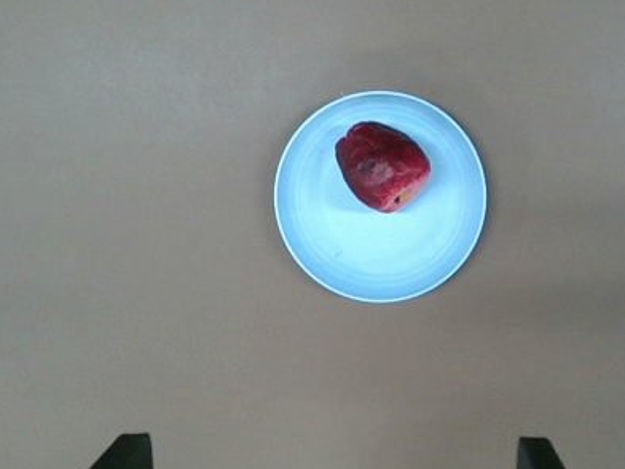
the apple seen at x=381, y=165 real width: 82 mm
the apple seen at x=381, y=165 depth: 529 mm
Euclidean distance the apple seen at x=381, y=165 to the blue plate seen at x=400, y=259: 115 mm
